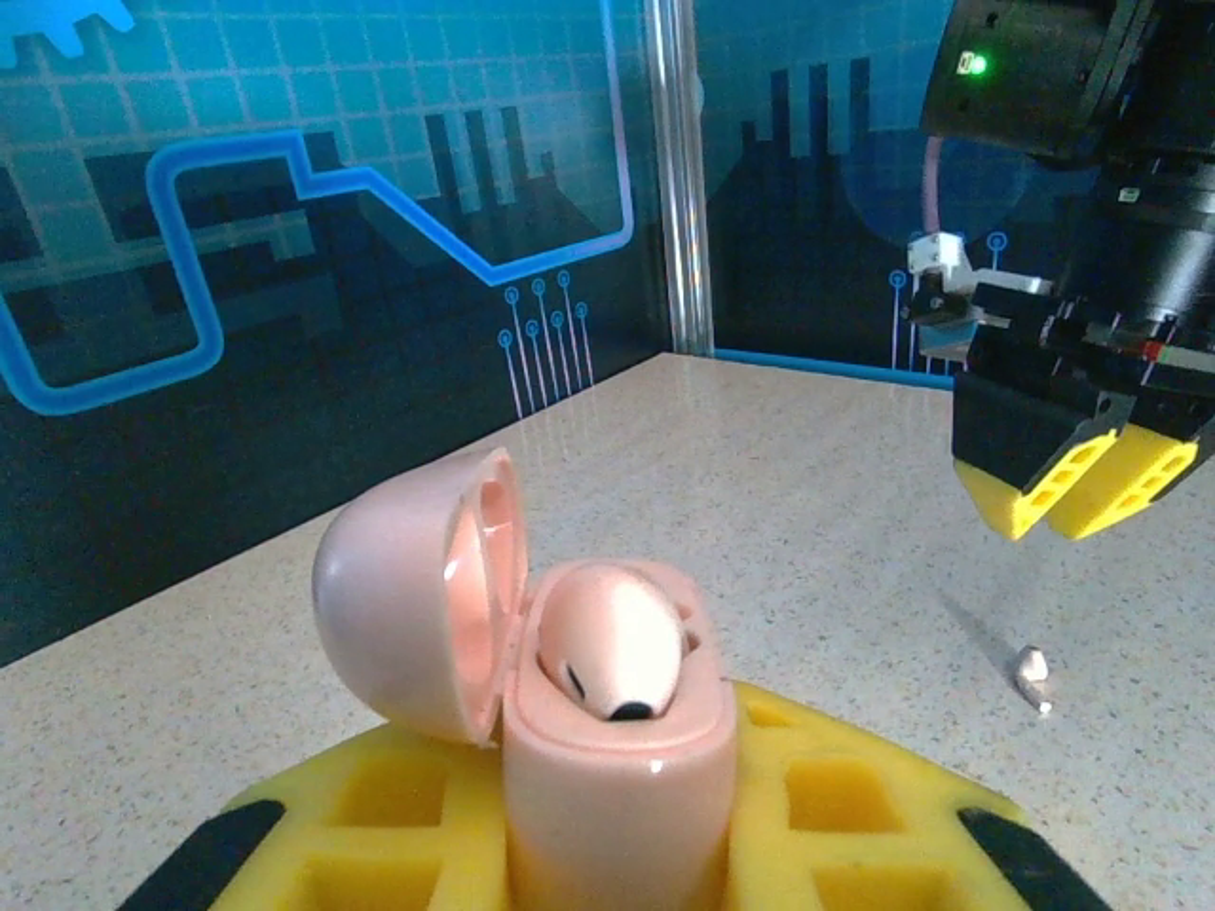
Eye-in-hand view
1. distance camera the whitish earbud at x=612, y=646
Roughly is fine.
6 cm
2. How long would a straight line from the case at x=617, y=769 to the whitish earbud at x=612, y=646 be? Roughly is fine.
1 cm
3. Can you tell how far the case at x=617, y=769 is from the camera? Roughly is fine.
5 cm
